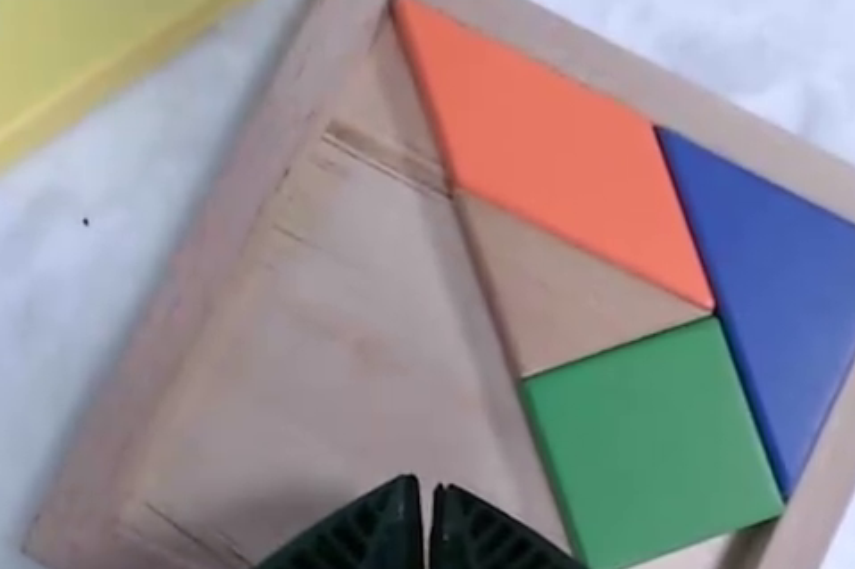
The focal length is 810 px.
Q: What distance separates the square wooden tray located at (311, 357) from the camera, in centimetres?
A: 14.3
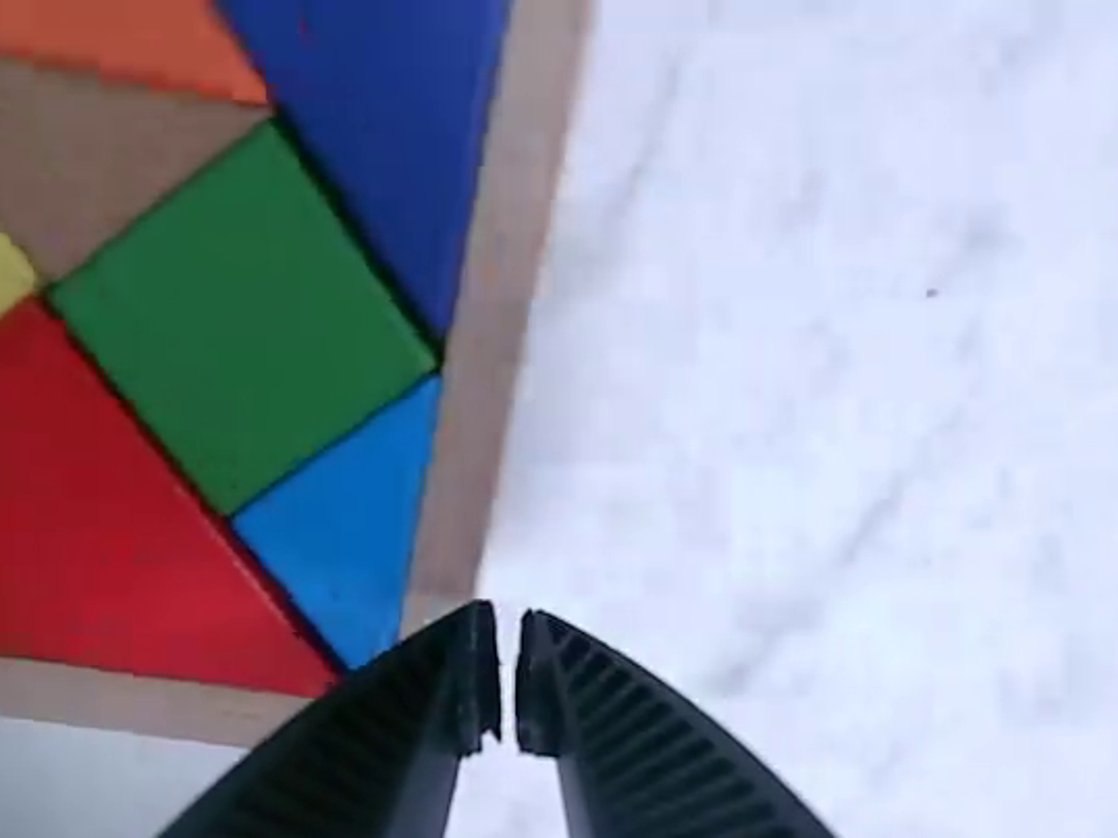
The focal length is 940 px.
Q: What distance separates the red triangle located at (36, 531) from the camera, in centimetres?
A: 13.3
